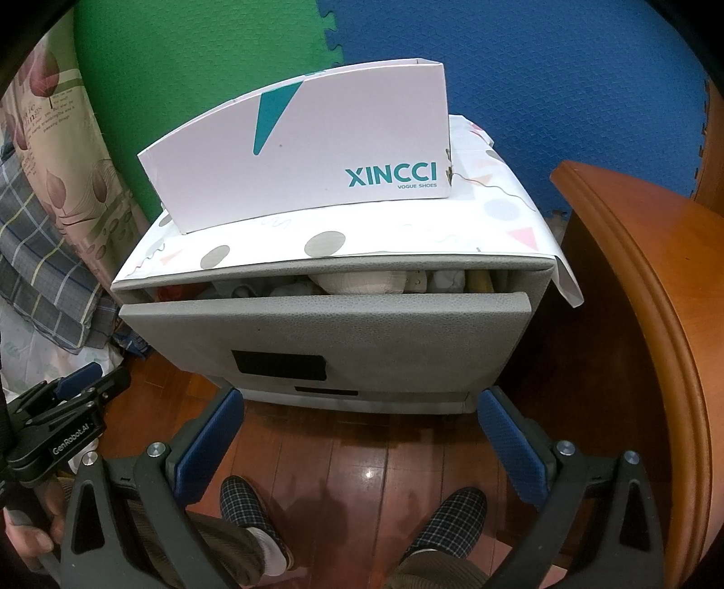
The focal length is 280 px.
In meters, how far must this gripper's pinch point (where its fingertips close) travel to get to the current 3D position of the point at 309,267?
0.103

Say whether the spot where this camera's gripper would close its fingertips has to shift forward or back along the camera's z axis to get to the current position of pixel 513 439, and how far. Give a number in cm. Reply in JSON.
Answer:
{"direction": "back", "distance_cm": 5.4}

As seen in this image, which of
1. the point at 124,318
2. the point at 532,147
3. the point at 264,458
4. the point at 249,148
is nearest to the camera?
the point at 249,148

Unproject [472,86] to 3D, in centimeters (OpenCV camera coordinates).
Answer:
(20.4, -40.7, 35.7)

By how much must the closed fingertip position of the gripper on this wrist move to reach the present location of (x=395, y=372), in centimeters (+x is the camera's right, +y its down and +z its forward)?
(3.2, 2.5, 13.4)

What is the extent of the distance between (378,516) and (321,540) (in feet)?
0.429

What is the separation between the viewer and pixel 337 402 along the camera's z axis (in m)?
0.451

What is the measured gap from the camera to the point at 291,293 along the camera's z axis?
25.7cm

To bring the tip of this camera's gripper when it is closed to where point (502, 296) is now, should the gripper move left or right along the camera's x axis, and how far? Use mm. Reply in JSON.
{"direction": "right", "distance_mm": 102}

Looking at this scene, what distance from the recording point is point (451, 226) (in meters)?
0.193

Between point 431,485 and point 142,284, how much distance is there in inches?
22.58

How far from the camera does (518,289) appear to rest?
20.7 centimetres

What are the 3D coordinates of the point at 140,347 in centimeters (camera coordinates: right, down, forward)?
(-77.2, 13.3, 74.2)

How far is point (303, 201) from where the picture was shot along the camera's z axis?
0.230m

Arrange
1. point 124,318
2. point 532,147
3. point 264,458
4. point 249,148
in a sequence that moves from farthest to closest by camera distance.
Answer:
point 264,458
point 532,147
point 124,318
point 249,148

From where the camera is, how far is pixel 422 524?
408 millimetres

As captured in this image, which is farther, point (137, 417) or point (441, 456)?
point (137, 417)

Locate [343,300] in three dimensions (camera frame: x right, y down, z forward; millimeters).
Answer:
(-13, -6, 201)

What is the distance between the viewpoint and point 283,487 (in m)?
0.488

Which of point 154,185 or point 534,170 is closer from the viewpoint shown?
point 154,185

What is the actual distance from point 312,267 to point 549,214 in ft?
1.982

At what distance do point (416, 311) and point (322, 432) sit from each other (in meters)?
0.469

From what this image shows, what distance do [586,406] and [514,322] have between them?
162mm

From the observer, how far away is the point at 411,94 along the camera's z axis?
146 millimetres

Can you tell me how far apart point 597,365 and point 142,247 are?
56.2cm

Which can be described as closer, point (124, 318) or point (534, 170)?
point (124, 318)

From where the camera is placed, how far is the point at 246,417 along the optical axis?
59.9cm
